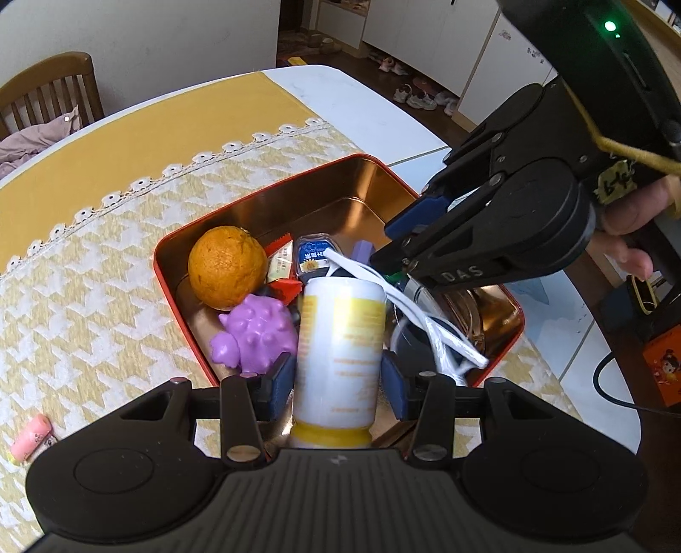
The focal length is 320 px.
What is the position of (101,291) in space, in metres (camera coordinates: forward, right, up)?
(0.214, -0.198, -0.006)

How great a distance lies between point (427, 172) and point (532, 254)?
28.9cm

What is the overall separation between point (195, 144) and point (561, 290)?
1.462 ft

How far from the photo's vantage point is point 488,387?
0.300ft

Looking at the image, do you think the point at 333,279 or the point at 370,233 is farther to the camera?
the point at 370,233

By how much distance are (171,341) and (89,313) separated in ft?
0.278

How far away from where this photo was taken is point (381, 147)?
35.3cm

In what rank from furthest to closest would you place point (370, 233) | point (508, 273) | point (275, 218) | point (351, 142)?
point (351, 142) > point (370, 233) > point (275, 218) > point (508, 273)

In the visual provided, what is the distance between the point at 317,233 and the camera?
10.49 inches

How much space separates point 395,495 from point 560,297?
346 mm

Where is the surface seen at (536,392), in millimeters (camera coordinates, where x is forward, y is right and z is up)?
(232, 176, -96)

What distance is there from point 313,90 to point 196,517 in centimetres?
48.2

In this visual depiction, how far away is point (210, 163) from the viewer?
29.5cm

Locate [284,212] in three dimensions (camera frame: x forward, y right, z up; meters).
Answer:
(0.243, -0.042, 0.056)

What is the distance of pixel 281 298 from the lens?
0.211m

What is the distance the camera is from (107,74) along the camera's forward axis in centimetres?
65.1

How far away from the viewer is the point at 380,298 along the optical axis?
164 millimetres

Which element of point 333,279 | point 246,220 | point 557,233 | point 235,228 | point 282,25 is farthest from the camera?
point 282,25

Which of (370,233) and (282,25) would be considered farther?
(282,25)

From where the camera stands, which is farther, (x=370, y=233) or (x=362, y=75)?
(x=362, y=75)

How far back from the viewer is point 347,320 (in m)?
0.151

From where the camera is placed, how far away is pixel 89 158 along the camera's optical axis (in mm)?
279

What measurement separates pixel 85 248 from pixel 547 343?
45.3cm
